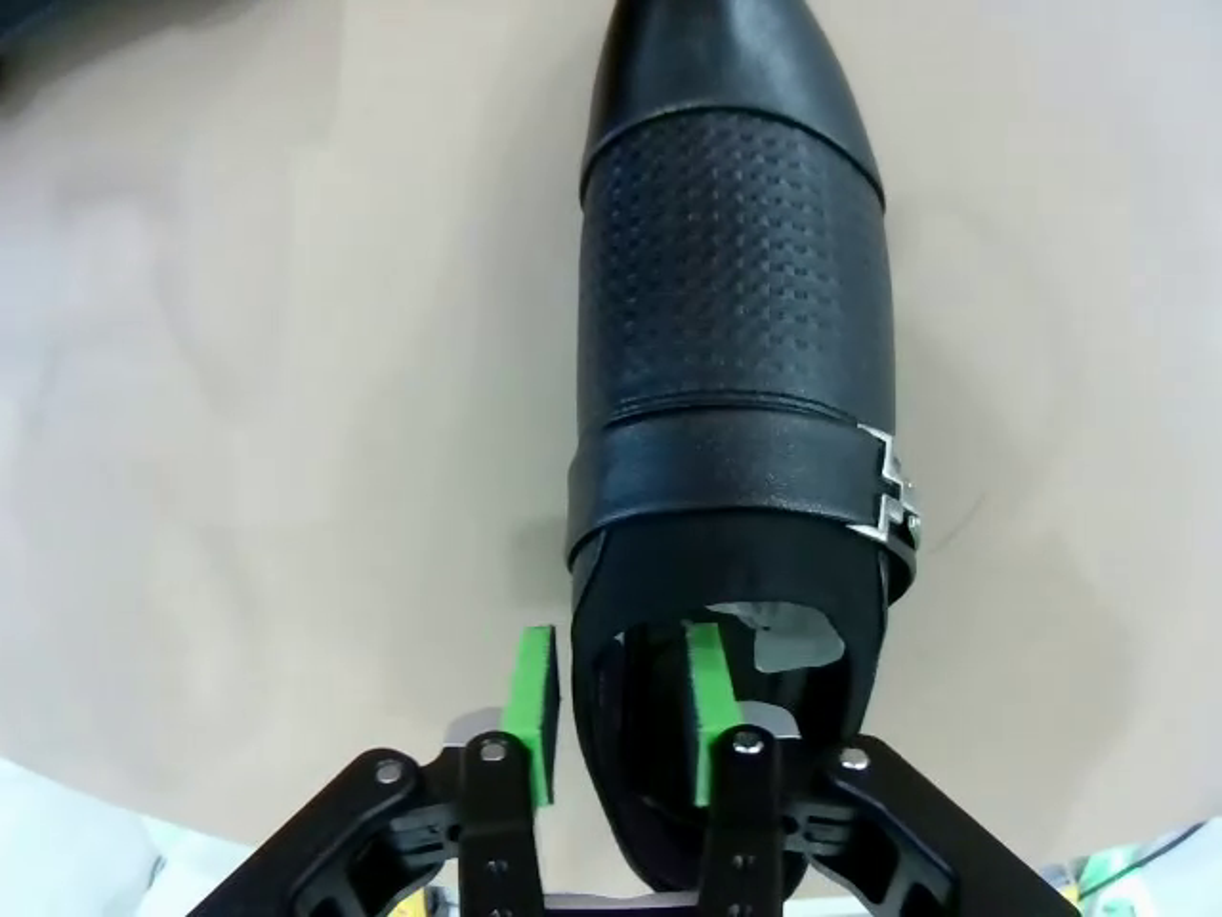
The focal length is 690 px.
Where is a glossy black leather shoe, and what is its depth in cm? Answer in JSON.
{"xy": [739, 491], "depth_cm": 13.4}
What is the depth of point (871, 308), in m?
0.155
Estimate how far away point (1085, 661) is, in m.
0.224
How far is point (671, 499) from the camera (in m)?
0.138
